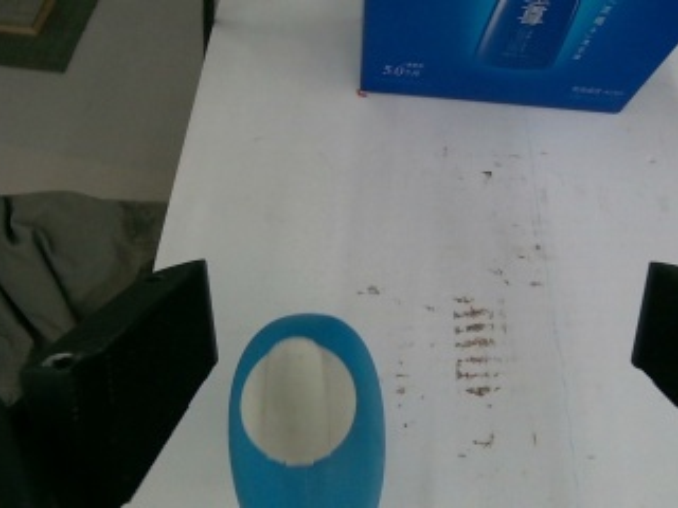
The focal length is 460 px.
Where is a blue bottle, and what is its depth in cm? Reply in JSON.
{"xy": [528, 24], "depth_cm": 34.8}
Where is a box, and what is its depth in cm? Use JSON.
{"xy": [558, 53], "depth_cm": 37.2}
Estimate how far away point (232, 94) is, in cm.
41.0
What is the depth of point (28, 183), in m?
1.11
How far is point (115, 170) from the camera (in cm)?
113.4
